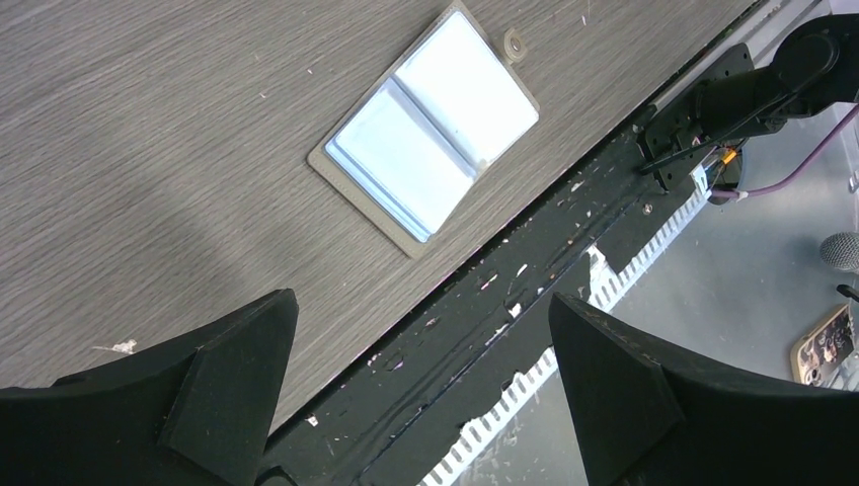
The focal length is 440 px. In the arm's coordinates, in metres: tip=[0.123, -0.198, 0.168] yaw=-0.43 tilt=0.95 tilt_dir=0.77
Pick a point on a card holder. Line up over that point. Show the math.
Card holder: pixel (425, 131)
Spot straight below the gripper: (317, 269)
Gap right in the image ~ 0.073 m
Gap up in the image ~ 0.096 m
Image right, in the arm's axes = (cos(yaw), sin(yaw)) = (cos(-0.43), sin(-0.43)) = (0.909, -0.417)
Image up, in the arm's axes = (-sin(yaw), cos(yaw)) = (0.417, 0.909)
Move = gap right * image right + gap up * image up = 0.073 * (0.909, -0.417) + 0.096 * (0.417, 0.909) = (0.106, 0.057) m
New position = tip + move = (0.123, -0.198) + (0.106, 0.057) = (0.229, -0.141) m
Distance to move = sqrt(0.106**2 + 0.057**2) = 0.120 m
Lined up before moving (within 0.02 m)? 0.120 >= 0.02, so no
